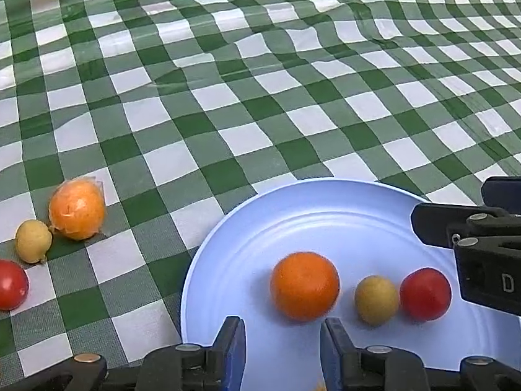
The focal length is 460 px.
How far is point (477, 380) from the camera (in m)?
0.084
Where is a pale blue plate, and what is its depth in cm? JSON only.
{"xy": [236, 250], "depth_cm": 28.0}
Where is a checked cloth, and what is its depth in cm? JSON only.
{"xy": [298, 20], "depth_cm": 47.9}
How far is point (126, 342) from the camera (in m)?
0.245
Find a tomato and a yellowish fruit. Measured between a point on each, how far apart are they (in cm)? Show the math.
Tomato: pixel (425, 294), depth ≈ 26.2 cm
Yellowish fruit: pixel (376, 299), depth ≈ 25.9 cm
Difference in the image plane ≈ 3.0 cm
Depth difference = 26.2 - 25.9 = 0.3 cm
Total distance = sqrt(difference in the image plane^2 + depth difference^2) = sqrt(3.0^2 + 0.3^2) = 3.0 cm
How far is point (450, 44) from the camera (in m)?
0.522
